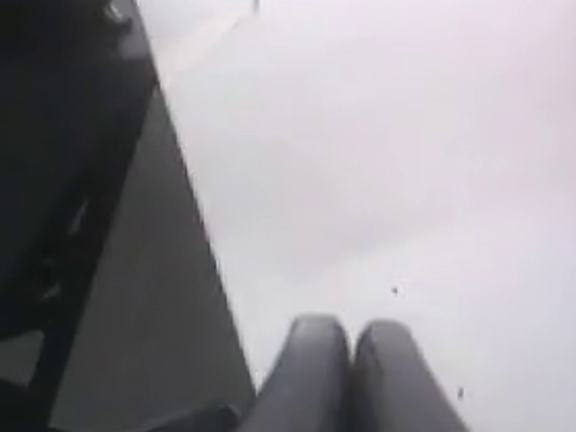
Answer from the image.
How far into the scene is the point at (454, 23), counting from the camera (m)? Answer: It's roughly 0.588 m from the lens.
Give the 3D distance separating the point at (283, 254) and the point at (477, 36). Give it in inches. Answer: My estimate is 7.0 in.
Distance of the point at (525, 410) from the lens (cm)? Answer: Close to 46.3 cm.
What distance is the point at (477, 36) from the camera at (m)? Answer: I'd say 0.581 m.
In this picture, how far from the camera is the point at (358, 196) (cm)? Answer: It's about 53.4 cm away.
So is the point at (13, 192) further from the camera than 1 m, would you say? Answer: No
